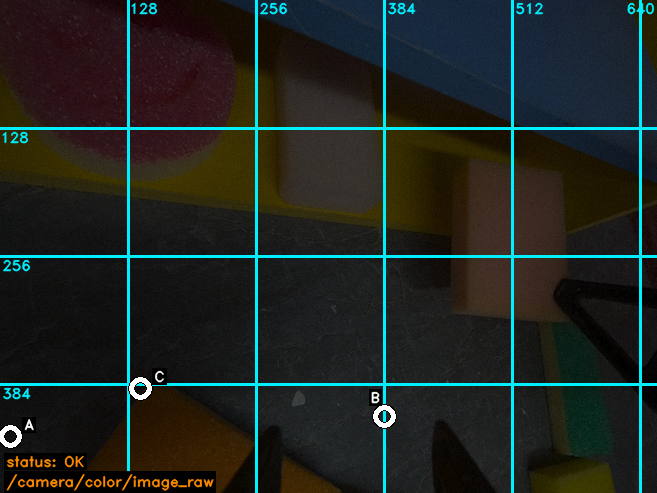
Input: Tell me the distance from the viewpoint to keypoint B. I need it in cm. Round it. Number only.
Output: 22
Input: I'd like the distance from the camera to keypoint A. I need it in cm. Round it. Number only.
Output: 15
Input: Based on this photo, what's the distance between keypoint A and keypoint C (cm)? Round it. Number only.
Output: 5
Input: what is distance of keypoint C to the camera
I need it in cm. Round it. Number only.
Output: 17
